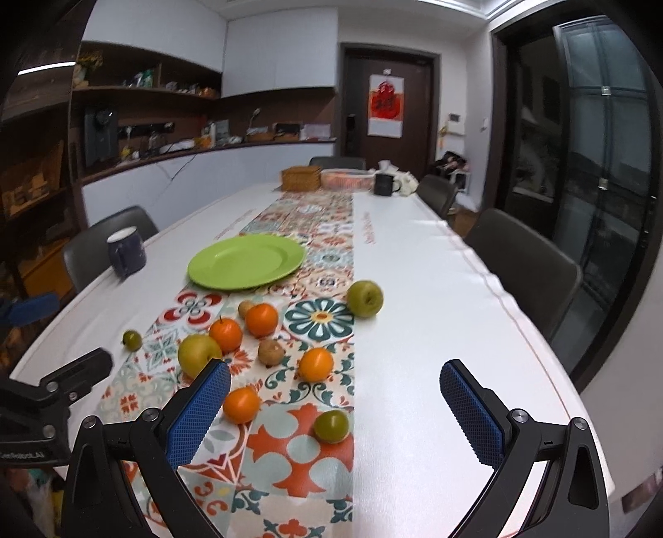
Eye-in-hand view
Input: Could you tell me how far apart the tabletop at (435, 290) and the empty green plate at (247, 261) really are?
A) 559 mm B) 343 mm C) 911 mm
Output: B
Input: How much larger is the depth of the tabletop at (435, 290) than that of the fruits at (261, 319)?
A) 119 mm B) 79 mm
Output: A
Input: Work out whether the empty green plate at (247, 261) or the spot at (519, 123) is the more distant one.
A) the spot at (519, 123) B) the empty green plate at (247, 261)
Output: A
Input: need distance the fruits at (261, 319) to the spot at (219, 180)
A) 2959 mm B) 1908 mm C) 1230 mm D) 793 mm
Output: B
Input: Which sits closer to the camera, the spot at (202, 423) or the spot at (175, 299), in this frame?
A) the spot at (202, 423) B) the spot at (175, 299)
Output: A
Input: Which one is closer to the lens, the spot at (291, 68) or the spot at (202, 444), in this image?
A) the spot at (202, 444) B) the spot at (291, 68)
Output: A
